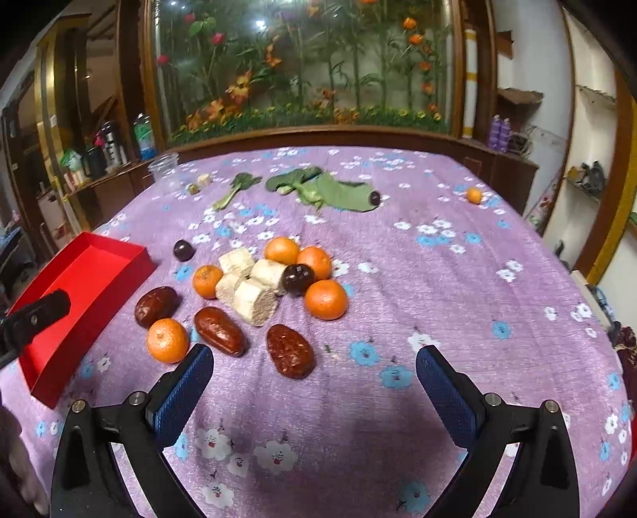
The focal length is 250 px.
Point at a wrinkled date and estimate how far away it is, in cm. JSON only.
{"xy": [290, 351], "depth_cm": 15.4}
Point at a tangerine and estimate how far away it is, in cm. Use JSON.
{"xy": [167, 340], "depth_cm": 15.8}
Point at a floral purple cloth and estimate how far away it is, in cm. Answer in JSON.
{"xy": [354, 439], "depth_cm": 12.6}
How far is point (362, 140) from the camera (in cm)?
116.2
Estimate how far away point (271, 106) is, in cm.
112.9
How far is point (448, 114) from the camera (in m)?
1.05
